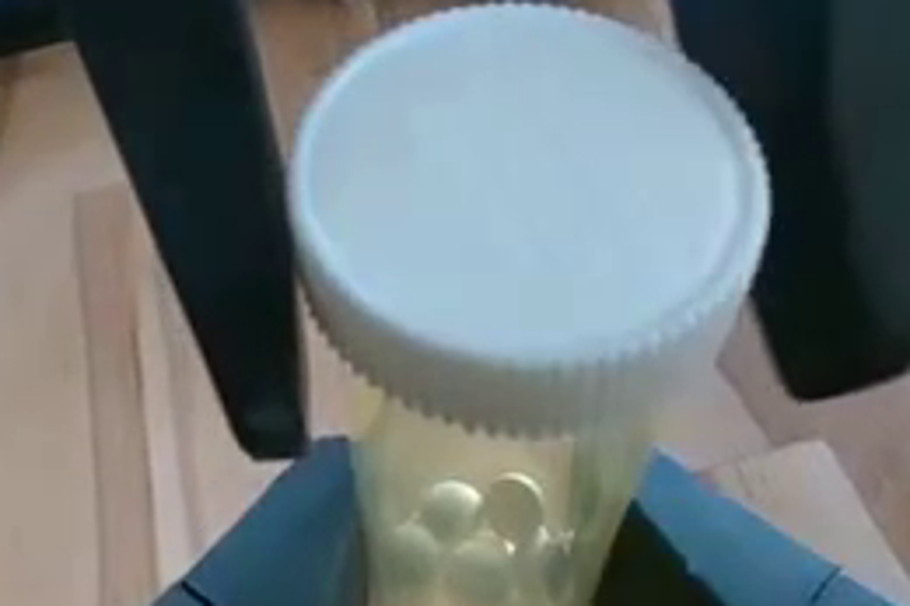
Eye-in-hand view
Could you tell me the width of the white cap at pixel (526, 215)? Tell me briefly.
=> 25 mm wide.
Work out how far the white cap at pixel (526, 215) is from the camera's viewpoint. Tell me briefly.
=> Looks like 61 mm.
